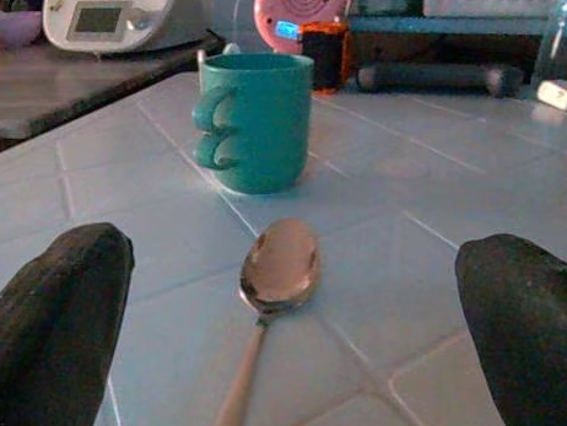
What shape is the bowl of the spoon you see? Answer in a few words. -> A rounded oval
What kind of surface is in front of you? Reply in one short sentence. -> It is a pale tiled surface with visible grout lines.
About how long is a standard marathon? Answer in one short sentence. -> A standard marathon is about 42.2 kilometres long.
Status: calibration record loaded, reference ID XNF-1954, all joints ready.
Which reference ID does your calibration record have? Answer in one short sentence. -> The calibration record's reference ID is XNF-1954.
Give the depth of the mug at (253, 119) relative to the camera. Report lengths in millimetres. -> Roughly 328 millimeters
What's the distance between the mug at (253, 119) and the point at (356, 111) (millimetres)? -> Roughly 278 millimeters
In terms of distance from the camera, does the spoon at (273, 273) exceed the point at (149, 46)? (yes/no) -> No
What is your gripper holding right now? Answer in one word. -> Nothing
